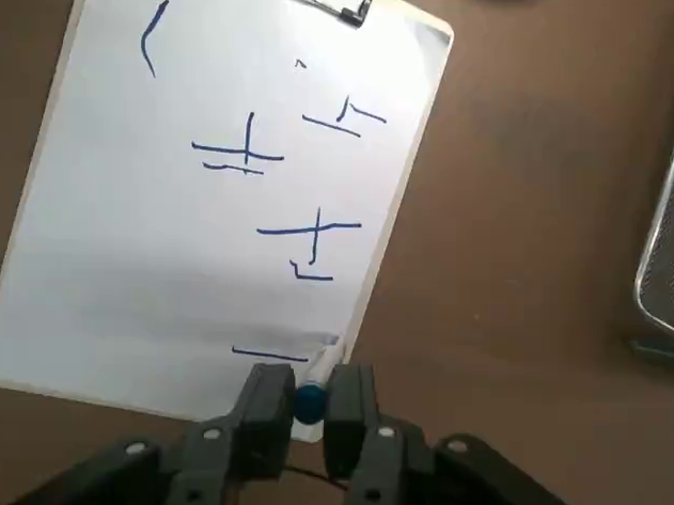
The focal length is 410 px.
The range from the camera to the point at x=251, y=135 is 261 mm.
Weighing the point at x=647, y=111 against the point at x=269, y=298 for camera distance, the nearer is the point at x=269, y=298.
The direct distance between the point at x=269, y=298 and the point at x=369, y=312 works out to 71 mm.
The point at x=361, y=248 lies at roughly 286 mm from the camera.
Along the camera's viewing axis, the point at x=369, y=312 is 293 mm out.
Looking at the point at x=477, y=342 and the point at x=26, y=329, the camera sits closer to the point at x=26, y=329.
